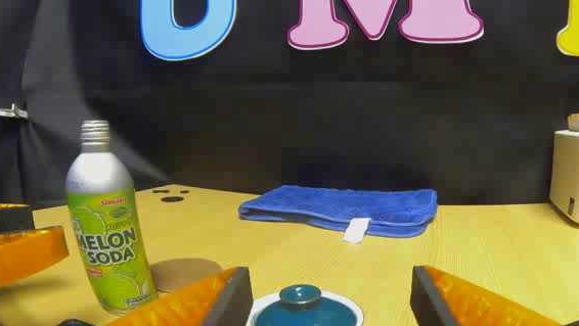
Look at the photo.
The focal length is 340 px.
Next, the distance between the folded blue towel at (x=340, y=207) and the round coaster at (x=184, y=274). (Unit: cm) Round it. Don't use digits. Thirty-four centimetres.
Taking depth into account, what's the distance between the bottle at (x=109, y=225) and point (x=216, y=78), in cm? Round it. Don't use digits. Fifty-nine centimetres.
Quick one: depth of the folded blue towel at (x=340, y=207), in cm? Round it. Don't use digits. Sixty-two centimetres.
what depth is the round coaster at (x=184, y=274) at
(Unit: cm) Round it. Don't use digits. Thirty-six centimetres.
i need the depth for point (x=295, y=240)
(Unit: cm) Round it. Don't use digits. Fifty-one centimetres.
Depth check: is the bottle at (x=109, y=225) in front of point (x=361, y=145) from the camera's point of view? Yes.
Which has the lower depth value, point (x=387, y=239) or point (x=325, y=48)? Point (x=387, y=239).
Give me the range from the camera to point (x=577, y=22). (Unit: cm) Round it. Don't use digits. Thirty-seven centimetres.
